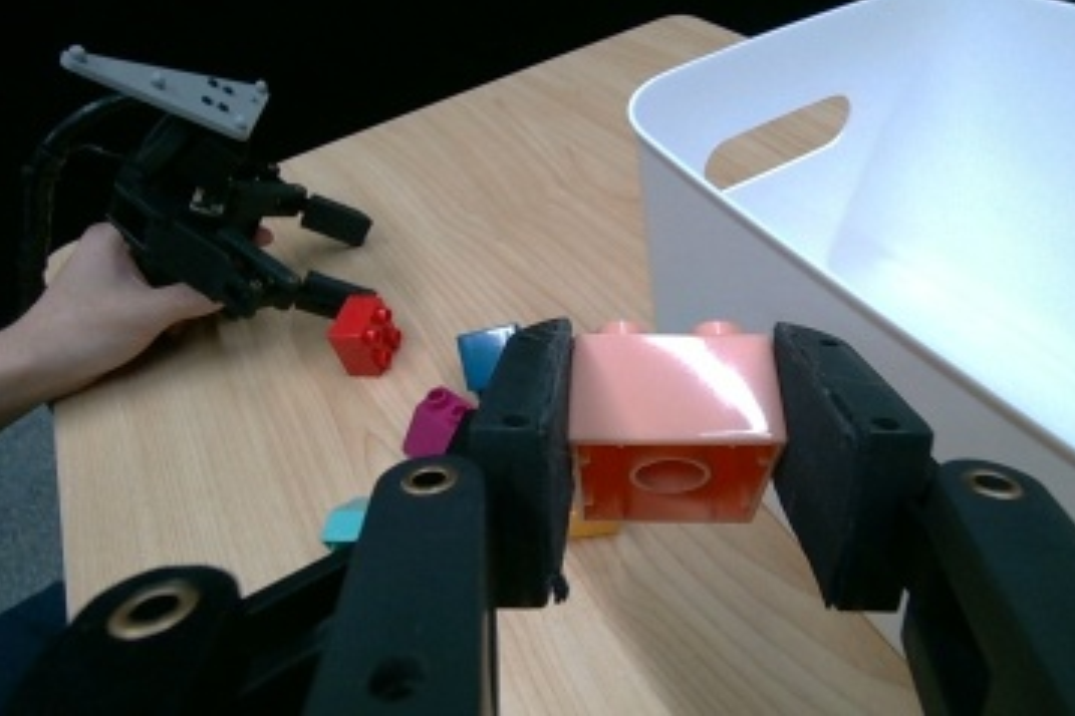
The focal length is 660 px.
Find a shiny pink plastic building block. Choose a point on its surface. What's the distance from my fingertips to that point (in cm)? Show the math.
Where the fingertips would meet: at (670, 392), depth ≈ 11.2 cm
Shiny pink plastic building block: at (676, 425), depth ≈ 9.7 cm
Forward = object depth - fingertip depth = 9.7 - 11.2 = -1.5 cm
Right of the fingertips ≈ 0.0 cm
Down from the fingertips ≈ 0.4 cm
Distance = sqrt(forward^2 + right^2 + down^2) = sqrt((-1.5)^2 + 0.0^2 + 0.4^2) = 1.6 cm
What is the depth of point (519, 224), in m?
0.441
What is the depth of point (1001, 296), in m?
0.322
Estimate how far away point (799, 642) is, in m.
0.240
